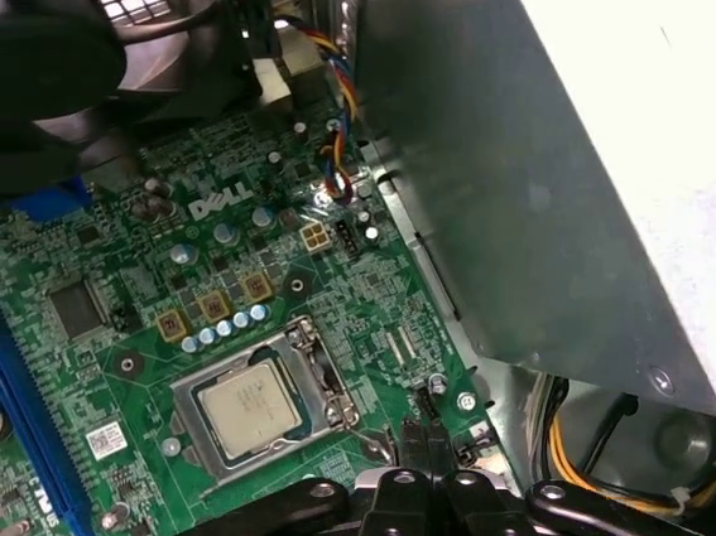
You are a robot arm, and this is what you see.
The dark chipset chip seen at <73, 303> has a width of 0.016 metres.
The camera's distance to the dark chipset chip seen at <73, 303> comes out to 0.199 metres.
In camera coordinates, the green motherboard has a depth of 0.204 metres.
